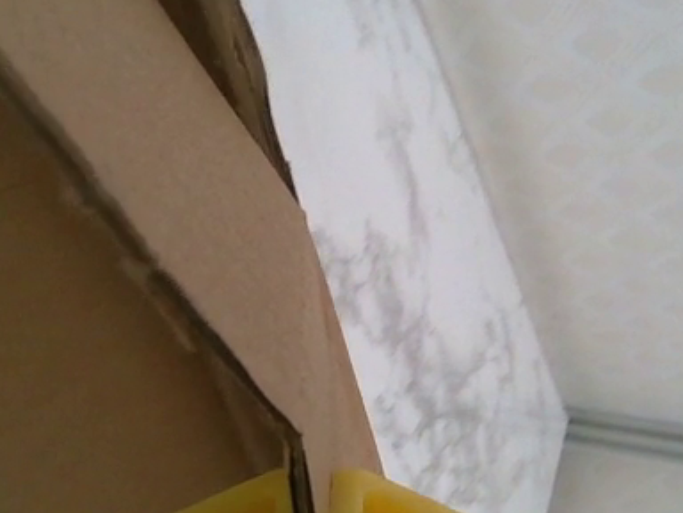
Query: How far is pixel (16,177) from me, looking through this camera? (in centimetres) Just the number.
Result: 17.8
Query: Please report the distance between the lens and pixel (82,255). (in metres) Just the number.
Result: 0.189
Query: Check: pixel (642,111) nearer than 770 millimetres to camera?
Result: yes
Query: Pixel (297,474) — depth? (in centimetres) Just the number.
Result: 8.1
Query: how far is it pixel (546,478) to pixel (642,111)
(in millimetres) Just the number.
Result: 432
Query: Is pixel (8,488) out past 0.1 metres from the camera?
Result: yes
